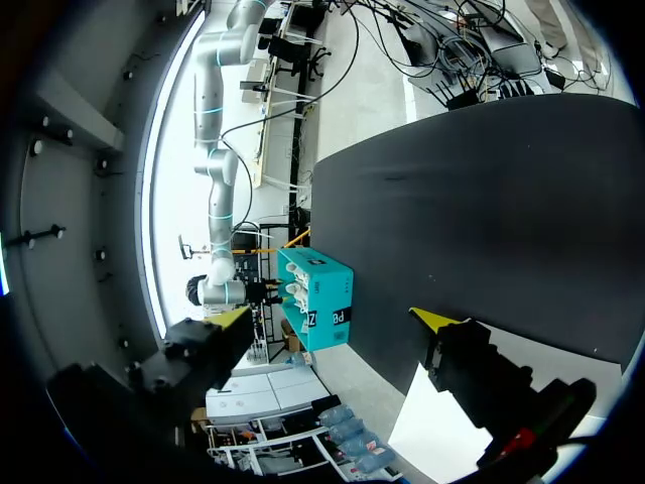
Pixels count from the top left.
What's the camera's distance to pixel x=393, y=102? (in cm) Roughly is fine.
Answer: 143 cm
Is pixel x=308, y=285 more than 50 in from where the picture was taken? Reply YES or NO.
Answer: NO
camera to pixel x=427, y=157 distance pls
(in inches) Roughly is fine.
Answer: 16 in
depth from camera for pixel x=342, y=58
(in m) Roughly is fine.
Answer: 2.05 m
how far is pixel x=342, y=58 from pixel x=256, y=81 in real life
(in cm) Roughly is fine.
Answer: 156 cm
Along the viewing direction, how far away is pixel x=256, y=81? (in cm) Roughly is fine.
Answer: 271 cm
